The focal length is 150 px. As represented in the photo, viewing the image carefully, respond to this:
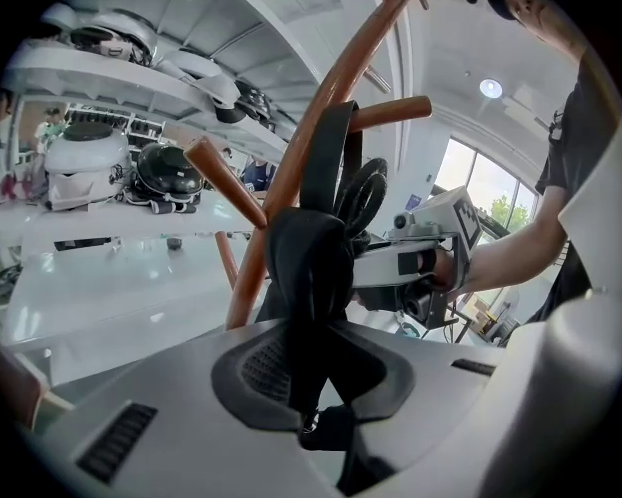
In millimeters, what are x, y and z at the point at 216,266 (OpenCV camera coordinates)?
(-639, 121, 924)

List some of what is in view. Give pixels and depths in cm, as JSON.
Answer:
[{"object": "dark strap", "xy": [333, 156], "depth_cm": 10.2}, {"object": "peg", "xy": [389, 113], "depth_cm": 8.3}]

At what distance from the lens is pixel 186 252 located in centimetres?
87.2

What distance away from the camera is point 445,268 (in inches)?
5.32

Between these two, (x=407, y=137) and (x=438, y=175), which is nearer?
(x=407, y=137)

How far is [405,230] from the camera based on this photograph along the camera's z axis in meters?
0.175

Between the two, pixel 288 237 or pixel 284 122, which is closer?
pixel 288 237

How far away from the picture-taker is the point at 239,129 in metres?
0.441

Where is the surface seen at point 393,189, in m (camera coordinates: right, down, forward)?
(2.403, -1.727, 3.912)

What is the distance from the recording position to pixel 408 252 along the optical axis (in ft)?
0.419

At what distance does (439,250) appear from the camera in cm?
13.3

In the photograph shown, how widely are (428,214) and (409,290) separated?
0.308 ft

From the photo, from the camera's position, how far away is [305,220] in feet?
0.323

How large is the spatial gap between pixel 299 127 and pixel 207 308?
2.779ft

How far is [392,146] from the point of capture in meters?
2.373

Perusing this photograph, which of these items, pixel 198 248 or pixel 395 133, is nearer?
pixel 198 248

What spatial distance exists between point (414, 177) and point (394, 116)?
16.493 feet

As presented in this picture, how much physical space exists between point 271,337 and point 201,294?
86.2 centimetres
